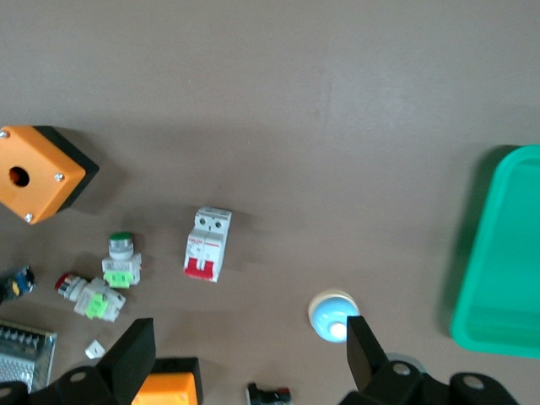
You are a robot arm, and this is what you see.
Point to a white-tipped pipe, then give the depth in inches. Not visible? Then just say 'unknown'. unknown
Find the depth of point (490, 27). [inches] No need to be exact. 14 in.
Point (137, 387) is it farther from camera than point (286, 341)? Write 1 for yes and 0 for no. 0
